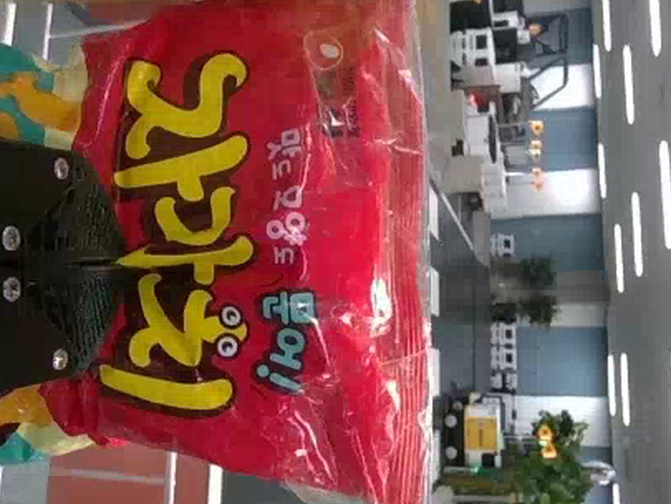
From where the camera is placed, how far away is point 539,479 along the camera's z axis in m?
6.213

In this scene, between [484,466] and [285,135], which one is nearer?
[285,135]

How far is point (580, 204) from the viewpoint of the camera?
7.367 metres

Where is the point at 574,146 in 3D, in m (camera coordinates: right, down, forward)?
(2.740, -1.212, 7.473)

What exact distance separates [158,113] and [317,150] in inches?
1.76

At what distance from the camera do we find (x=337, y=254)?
6.56 inches

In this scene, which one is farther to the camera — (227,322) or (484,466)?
(484,466)

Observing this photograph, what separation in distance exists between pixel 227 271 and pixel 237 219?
14 millimetres

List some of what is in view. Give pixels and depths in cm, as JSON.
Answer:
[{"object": "red bag", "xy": [255, 196], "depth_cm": 17.1}]

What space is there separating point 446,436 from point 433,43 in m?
3.831

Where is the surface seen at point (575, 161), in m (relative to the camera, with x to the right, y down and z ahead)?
(2.745, -1.035, 7.435)

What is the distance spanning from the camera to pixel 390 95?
18.6cm

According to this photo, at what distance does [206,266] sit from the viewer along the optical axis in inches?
6.59

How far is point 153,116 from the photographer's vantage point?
7.02 inches

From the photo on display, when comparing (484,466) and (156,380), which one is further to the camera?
(484,466)

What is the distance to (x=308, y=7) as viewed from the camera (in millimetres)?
195

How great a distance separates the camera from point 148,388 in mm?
165

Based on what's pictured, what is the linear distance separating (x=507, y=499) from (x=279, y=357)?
665.8cm
